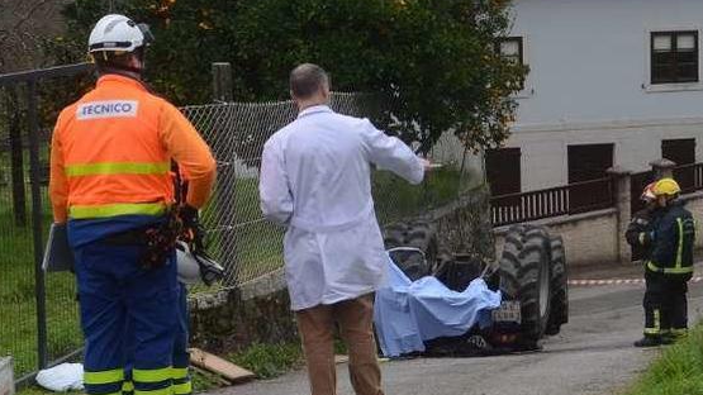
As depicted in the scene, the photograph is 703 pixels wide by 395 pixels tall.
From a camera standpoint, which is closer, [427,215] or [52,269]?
[52,269]

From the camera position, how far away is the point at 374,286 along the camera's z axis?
7925 mm

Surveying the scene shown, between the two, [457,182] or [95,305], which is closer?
[95,305]

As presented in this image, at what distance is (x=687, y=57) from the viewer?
39567 millimetres

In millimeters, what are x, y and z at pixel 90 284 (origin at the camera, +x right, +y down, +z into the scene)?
(-1211, 402, 7249)

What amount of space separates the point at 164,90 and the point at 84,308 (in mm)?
12170

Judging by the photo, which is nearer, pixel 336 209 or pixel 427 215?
pixel 336 209

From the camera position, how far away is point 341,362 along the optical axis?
11.5 meters

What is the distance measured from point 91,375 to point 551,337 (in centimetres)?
904

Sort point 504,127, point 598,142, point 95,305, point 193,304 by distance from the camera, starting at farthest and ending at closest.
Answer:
point 598,142 > point 504,127 > point 193,304 > point 95,305

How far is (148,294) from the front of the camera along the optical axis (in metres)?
7.28

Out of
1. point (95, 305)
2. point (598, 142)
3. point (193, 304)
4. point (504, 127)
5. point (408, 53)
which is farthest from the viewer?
point (598, 142)

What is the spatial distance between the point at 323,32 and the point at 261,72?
100 cm

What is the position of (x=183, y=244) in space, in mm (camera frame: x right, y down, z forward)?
(-816, 230, 7543)

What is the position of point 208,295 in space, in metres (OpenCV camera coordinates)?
(-1.06, 0.73, 11.53)

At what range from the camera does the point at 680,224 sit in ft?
45.8

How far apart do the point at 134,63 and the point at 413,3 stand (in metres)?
11.5

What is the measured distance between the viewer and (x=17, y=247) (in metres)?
10.1

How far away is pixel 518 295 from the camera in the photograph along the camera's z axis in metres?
13.4

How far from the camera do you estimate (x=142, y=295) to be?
23.9 ft

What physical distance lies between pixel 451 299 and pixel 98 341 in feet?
19.2

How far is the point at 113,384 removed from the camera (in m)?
7.36

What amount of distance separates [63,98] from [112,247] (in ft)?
33.5
